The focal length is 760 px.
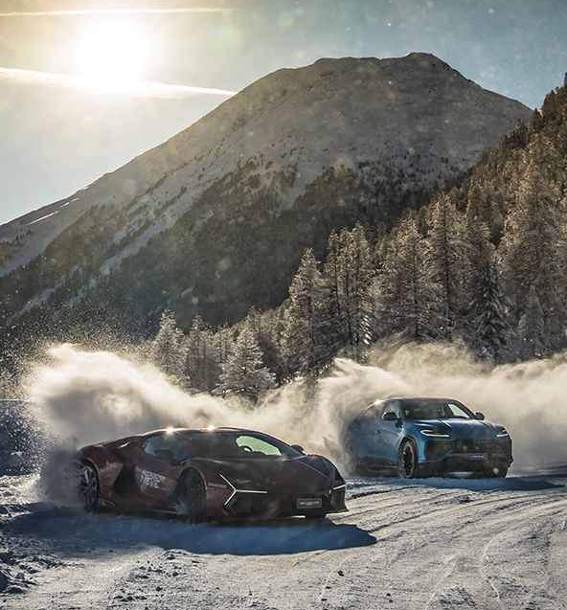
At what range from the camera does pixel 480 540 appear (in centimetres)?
753

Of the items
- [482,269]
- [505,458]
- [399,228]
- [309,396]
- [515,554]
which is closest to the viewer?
[515,554]

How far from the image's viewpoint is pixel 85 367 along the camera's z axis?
21202mm

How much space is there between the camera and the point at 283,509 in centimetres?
862

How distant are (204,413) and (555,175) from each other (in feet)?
187

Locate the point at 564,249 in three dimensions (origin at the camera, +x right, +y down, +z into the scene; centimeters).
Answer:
(1775, -350, 4806)

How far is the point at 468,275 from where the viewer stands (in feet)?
156

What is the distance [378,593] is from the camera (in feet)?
17.9

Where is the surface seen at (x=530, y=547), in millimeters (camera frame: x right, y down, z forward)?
(2322, 2281, 7132)

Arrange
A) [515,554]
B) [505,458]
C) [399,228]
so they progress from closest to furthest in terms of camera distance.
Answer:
[515,554]
[505,458]
[399,228]

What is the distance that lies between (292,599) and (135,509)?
4.59 meters

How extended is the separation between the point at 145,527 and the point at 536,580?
456 centimetres

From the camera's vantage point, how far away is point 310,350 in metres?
49.4

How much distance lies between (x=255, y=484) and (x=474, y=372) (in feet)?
105

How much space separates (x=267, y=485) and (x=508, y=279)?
1720 inches

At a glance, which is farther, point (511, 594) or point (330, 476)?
point (330, 476)

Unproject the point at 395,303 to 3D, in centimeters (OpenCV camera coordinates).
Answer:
(691, -12, 4718)

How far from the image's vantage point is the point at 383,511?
958 cm

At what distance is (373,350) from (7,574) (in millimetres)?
41711

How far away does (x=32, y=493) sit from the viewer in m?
11.2

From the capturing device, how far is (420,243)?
48.3 metres

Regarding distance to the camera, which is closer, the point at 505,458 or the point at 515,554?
the point at 515,554

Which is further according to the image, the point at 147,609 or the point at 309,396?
the point at 309,396
